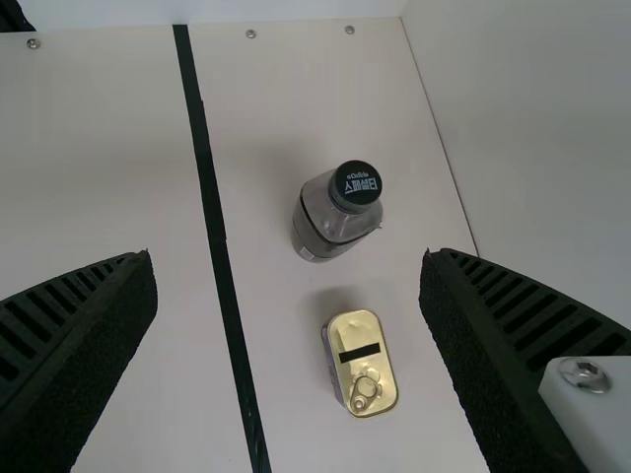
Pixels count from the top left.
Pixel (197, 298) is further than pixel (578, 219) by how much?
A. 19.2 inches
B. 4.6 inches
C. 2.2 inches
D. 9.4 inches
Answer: C. 2.2 inches
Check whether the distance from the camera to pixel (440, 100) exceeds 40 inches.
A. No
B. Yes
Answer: A. No
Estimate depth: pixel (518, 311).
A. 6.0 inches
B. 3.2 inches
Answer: B. 3.2 inches
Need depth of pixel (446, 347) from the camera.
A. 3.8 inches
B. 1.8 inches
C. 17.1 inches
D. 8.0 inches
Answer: A. 3.8 inches
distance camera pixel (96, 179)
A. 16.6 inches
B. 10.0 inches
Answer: A. 16.6 inches
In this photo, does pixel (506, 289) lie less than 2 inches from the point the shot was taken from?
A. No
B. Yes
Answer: A. No
